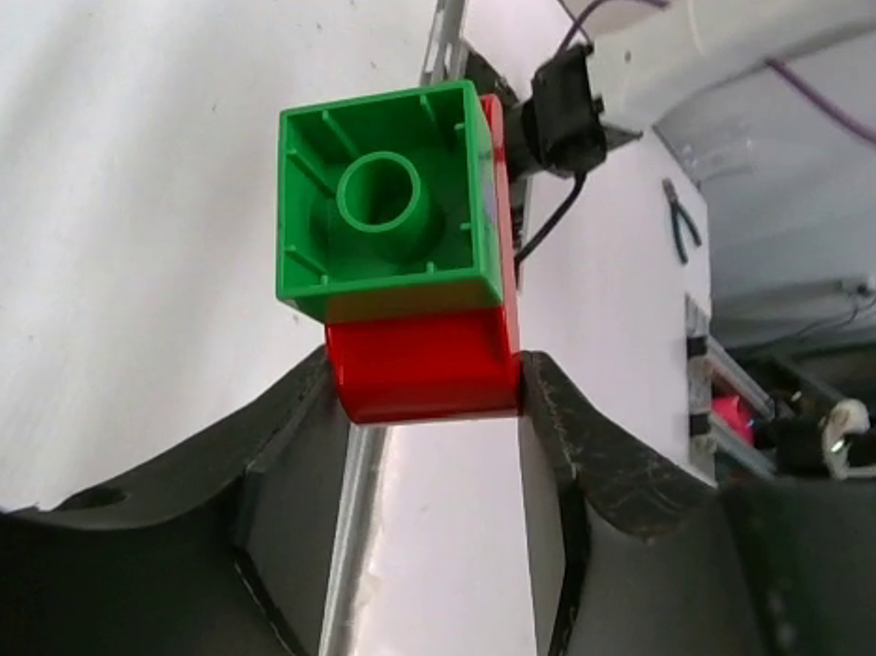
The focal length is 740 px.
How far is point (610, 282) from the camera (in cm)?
82.7
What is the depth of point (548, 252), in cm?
72.6
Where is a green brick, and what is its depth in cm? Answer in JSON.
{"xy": [385, 173], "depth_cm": 11.9}
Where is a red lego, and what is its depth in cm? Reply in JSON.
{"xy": [447, 364], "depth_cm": 12.6}
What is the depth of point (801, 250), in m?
2.439
